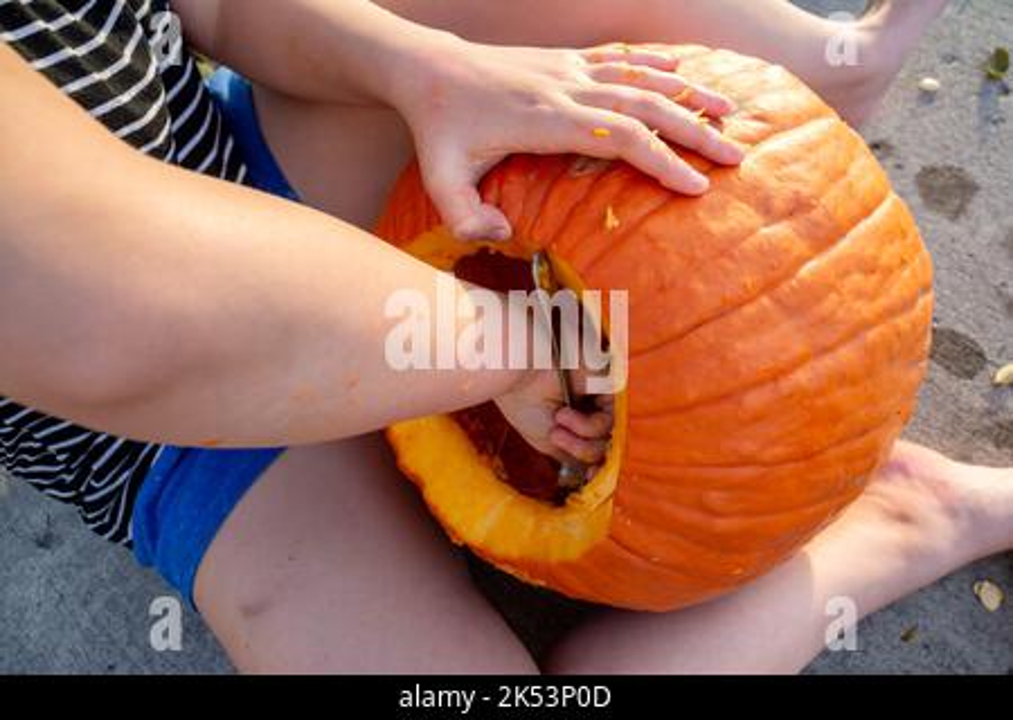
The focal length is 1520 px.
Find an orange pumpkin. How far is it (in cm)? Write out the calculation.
Location: (707, 354)
Opposite edges: (532, 579), (856, 138)
Size in pixels = √((856 − 532)² + (579 − 138)²) = 547 px
Real size ≈ 28.5 cm
Depth = focal length × real size ÷ size in pixels = 1520 × 28.5 ÷ 547 = 79.2 cm
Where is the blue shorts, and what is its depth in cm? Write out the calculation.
Location: (201, 471)
Opposite edges: (178, 588), (246, 84)
Size in pixels = √((246 − 178)² + (588 − 84)²) = 509 px
Real size ≈ 30.5 cm
Depth = focal length × real size ÷ size in pixels = 1520 × 30.5 ÷ 509 = 91.1 cm
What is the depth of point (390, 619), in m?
0.879
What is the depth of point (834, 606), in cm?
92.9
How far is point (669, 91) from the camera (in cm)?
80.2
